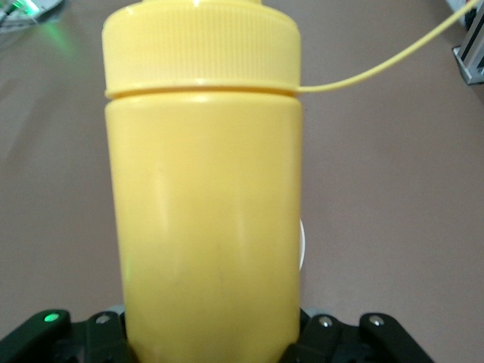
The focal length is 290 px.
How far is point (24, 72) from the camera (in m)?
0.707
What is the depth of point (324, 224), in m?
0.378
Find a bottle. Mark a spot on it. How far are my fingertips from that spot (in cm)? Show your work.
Where the fingertips would meet: pixel (224, 289), depth ~ 16.4 cm
Bottle: pixel (204, 117), depth ~ 6.5 cm
Ahead = object depth - fingertip depth = 6.5 - 16.4 = -9.9 cm
Right of the fingertips ~ 0.2 cm
Down from the fingertips ~ -7.4 cm
Total distance = sqrt(ahead**2 + right**2 + down**2) = sqrt((-9.9)**2 + 0.2**2 + (-7.4)**2) = 12.4 cm
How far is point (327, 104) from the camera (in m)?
0.480
